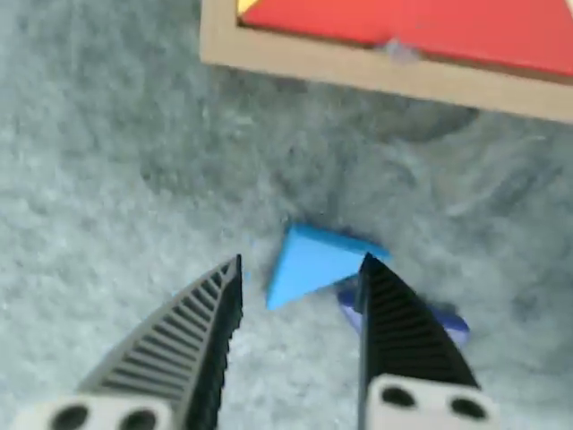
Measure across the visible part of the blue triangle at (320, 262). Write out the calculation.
True size ≈ 2.4 cm
Edges: (304, 224), (330, 284)
Apparent size = √((330 - 304)² + (284 - 224)²) = 65 px
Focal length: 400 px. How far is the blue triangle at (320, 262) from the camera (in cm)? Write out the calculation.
Depth = focal length · true size / apparent size = 400 · 2.4 / 65 = 14.8 cm
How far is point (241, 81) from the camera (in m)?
0.125
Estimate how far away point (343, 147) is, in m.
0.130
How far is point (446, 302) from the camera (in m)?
0.150
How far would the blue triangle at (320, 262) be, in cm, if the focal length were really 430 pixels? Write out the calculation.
Depth = focal length · true size / apparent size = 430 · 2.4 / 65 = 15.9 cm
